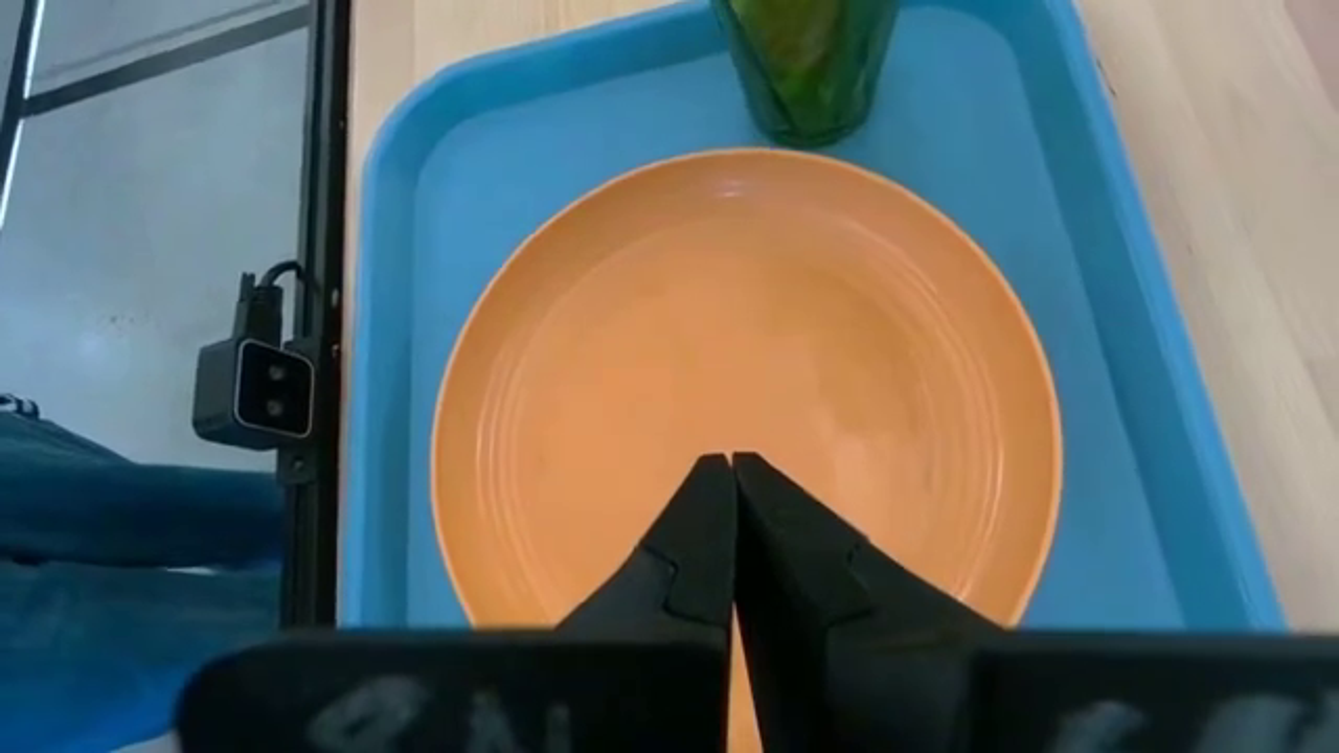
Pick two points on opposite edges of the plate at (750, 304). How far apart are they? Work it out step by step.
Actual span ≈ 25.5 cm
Opposite edges: (442, 386), (1051, 386)
Span in the image = 1051 - 442 = 609 px
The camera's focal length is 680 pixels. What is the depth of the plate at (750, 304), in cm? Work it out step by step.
Distance from the camera = focal length × actual span / span in the image = 680 × 25.5 / 609 = 28.5 cm
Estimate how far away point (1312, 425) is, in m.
0.247
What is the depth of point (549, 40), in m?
0.366
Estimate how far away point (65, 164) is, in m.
1.862
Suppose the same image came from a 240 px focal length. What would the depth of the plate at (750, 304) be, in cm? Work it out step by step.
Distance from the camera = focal length × actual span / span in the image = 240 × 25.5 / 609 = 10.0 cm
